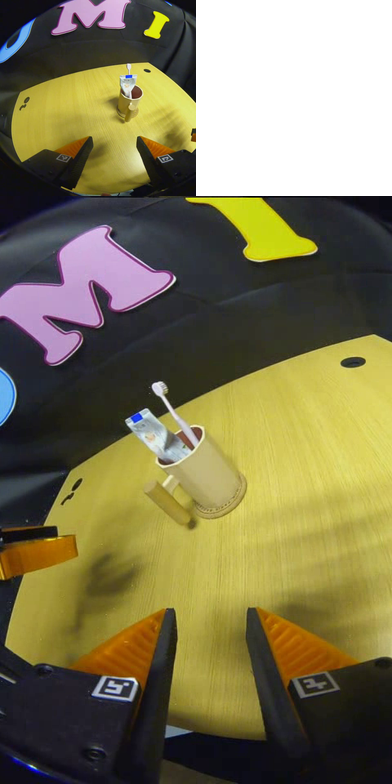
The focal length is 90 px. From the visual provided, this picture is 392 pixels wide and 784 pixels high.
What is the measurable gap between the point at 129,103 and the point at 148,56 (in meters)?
0.552

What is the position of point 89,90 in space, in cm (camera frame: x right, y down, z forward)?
(-4.5, -4.3, 43.0)

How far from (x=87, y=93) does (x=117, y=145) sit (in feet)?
0.936

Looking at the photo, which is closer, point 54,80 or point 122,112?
point 122,112

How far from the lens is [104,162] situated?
20.5 centimetres

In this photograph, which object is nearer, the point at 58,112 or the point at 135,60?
the point at 58,112

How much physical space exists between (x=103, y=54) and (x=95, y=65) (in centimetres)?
9.8

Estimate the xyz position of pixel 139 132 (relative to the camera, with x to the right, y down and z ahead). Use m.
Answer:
(0.142, 0.140, 0.258)

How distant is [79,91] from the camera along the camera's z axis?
43.0 centimetres

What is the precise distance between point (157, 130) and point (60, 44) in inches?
24.03

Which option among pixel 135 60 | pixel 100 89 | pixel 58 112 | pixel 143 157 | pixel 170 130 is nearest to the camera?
pixel 143 157

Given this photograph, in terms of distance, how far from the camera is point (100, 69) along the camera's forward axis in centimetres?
56.5

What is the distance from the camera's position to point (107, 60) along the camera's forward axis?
50.3 centimetres

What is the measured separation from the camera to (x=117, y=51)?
0.456 metres

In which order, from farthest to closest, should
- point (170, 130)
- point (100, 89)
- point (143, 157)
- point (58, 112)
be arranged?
point (100, 89)
point (58, 112)
point (170, 130)
point (143, 157)

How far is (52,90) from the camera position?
451mm

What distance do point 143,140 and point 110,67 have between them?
0.564 m

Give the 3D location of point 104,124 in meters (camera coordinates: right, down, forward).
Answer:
(0.021, 0.110, 0.297)

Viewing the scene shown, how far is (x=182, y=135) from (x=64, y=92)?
23.96 inches

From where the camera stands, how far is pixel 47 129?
293 millimetres

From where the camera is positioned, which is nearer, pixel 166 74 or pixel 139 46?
pixel 139 46

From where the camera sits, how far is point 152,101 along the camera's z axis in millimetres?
347

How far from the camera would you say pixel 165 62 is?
23.24 inches
